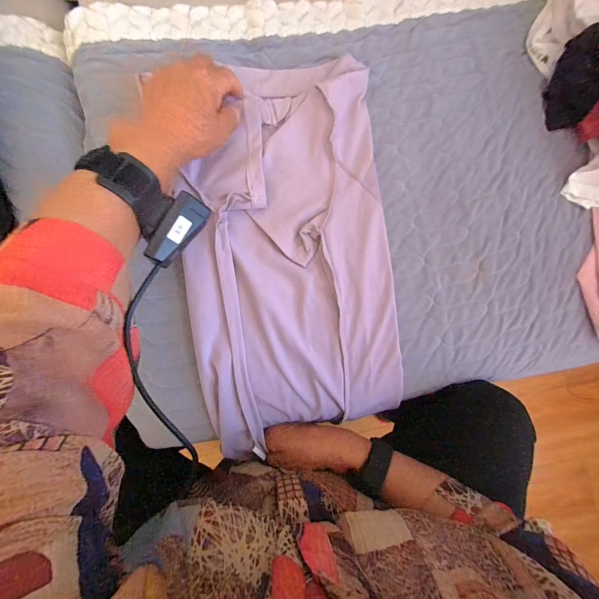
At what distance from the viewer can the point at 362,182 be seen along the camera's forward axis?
0.343 meters

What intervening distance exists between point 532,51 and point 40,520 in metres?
0.685

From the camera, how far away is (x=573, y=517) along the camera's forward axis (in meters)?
0.821

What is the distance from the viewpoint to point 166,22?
336mm

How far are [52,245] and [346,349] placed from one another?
280 millimetres

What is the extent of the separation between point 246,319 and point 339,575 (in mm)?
228

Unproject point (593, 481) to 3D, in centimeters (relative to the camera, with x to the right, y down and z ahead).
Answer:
(83.4, 51.6, 79.6)

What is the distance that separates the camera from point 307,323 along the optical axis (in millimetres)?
330

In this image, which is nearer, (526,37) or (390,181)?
(390,181)

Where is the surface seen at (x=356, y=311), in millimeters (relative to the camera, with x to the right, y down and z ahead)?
(68, 15, 334)

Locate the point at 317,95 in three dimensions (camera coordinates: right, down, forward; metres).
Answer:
(0.021, -0.236, 0.324)

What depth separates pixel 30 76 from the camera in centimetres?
34.3

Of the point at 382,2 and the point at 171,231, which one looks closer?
the point at 171,231

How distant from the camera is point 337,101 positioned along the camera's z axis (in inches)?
12.88

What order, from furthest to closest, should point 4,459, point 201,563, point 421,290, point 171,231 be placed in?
1. point 421,290
2. point 171,231
3. point 201,563
4. point 4,459

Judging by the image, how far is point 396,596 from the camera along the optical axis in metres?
0.183

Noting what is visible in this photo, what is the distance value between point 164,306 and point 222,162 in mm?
181

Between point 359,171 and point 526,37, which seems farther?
point 526,37

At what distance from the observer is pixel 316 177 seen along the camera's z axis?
1.109 feet

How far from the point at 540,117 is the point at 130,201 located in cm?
53.0

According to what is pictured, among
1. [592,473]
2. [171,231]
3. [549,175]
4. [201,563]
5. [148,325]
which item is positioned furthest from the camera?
[592,473]

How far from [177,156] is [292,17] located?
0.875ft

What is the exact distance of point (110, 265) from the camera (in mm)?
210
